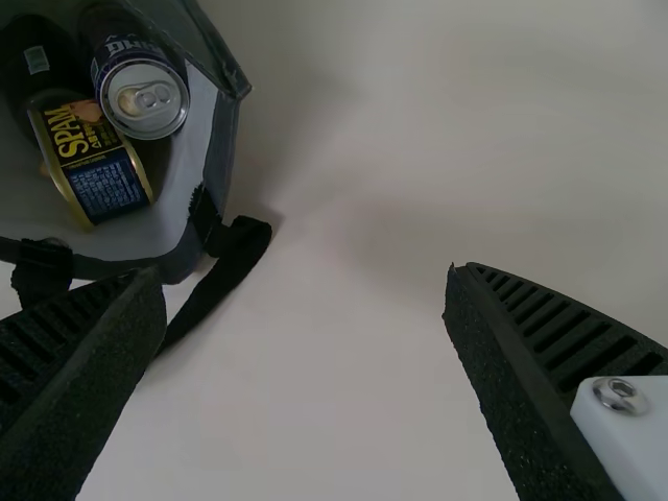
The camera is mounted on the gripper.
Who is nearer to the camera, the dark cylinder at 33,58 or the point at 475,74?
The point at 475,74.
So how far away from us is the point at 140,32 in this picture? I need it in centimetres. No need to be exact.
28 centimetres.
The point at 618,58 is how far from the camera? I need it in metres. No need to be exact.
0.22 metres.
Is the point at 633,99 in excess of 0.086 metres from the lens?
Yes.
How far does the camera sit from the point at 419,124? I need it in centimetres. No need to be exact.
25 centimetres.
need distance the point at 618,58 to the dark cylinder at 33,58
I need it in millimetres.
398 millimetres.
